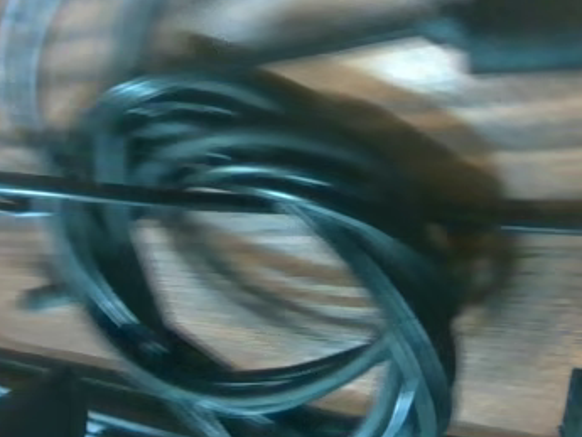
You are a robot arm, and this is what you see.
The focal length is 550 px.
The distance between the camera and pixel (316, 97) comes out to 4 in.
The range from the camera to pixel (370, 258) is 3 in.
Pixel (59, 216) is at a depth of 5 in.
